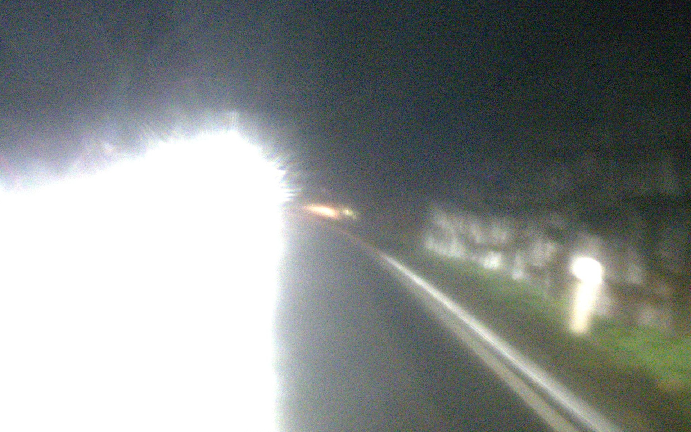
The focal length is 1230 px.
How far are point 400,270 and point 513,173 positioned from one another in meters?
5.13

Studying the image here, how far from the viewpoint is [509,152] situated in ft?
69.9

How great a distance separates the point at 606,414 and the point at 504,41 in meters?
42.0

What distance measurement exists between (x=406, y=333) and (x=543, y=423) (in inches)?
208

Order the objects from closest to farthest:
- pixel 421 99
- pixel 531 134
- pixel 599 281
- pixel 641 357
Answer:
1. pixel 641 357
2. pixel 599 281
3. pixel 531 134
4. pixel 421 99

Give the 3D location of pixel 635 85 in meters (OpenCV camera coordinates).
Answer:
(3.10, -1.32, 13.08)

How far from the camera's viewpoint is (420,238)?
34229 mm

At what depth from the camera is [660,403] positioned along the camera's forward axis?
8178mm

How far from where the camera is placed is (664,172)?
37.5ft

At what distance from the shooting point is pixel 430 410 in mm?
8829

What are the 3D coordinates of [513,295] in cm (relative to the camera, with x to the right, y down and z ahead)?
(220, 108, 1596)

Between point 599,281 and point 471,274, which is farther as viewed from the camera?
point 471,274

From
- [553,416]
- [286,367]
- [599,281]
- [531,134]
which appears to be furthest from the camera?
[531,134]

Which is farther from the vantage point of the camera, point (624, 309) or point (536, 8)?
point (536, 8)

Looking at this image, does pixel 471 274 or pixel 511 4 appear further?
pixel 511 4

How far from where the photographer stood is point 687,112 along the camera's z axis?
1077cm

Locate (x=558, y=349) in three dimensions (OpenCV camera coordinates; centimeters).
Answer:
(193, 123, 1110)

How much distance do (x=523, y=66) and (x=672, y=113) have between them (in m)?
28.5

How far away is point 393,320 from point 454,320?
0.73 metres

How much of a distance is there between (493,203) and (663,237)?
11.2m

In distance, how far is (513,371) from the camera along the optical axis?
1071cm

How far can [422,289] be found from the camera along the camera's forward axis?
19269 mm

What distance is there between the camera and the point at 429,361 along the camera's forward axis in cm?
1125
